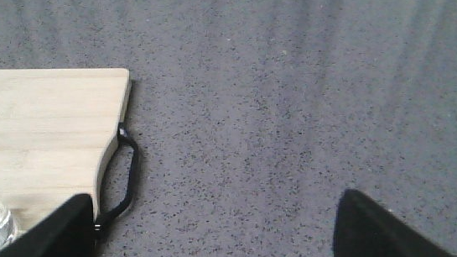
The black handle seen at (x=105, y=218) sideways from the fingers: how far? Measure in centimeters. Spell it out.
left: eight centimetres

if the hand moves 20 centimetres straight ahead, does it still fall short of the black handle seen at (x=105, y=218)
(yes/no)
no

